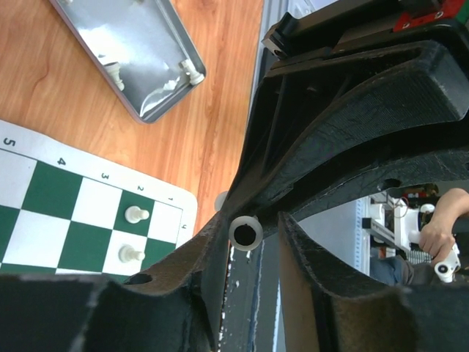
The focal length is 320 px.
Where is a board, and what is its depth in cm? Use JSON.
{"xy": [37, 198], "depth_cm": 23.2}
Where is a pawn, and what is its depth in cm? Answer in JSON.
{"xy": [130, 254], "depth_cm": 28.6}
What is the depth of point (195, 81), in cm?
35.9
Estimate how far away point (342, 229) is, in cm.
72.0
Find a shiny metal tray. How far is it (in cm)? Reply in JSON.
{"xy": [130, 32], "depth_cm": 30.8}
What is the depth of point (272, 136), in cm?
14.7
